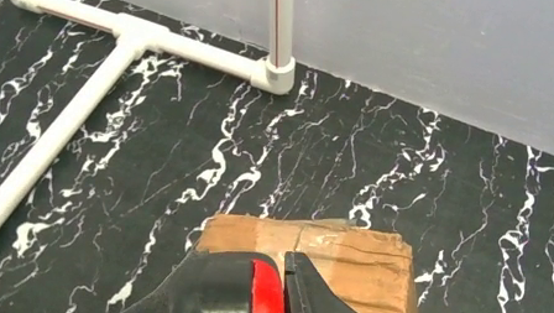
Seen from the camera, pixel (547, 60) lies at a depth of 21.5 inches.
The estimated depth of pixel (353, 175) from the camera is 23.6 inches.
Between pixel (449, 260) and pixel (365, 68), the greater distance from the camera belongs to pixel (365, 68).
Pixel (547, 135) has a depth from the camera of 24.0 inches.
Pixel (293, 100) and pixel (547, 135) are 11.5 inches apart.
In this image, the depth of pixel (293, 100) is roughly 25.9 inches.
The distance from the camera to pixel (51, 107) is 25.4 inches.
